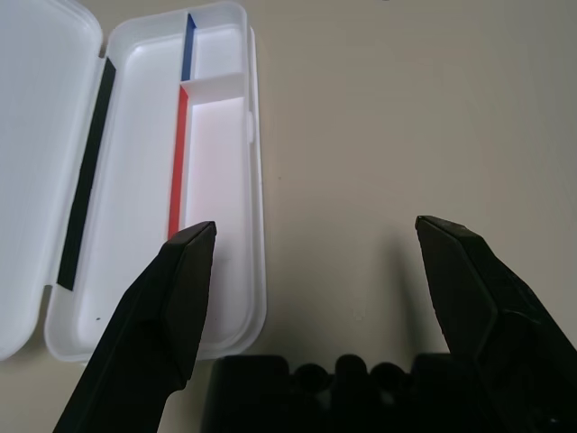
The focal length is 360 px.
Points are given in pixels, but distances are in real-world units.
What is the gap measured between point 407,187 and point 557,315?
0.072 meters

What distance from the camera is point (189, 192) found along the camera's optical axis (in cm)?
16.7

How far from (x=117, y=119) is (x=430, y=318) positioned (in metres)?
0.180

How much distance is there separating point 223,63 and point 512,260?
17.2 centimetres

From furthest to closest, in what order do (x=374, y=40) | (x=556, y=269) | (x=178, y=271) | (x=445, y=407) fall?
(x=374, y=40) → (x=556, y=269) → (x=178, y=271) → (x=445, y=407)

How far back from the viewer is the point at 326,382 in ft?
0.203

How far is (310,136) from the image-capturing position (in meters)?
0.168

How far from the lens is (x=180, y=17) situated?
0.204 meters

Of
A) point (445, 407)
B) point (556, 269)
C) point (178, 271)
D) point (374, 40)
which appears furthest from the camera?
point (374, 40)

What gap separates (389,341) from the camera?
0.424ft

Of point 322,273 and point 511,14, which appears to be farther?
point 511,14

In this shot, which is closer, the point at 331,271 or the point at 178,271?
the point at 178,271

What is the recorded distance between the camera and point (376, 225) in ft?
0.481

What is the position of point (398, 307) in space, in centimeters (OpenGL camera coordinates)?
(4.2, -3.4, -13.4)

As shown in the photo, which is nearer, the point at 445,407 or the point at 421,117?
the point at 445,407

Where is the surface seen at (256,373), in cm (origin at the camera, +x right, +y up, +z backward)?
(-0.6, -2.8, -6.3)

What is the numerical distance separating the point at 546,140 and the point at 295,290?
13.4 centimetres

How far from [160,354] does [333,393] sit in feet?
0.143

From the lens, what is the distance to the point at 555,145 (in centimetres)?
15.9

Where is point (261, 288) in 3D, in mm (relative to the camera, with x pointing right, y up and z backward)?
(-11, -28, -141)

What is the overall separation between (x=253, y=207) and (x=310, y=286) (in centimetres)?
4.3

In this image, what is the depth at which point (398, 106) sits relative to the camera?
17.1 centimetres

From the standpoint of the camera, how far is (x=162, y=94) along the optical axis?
19.1cm
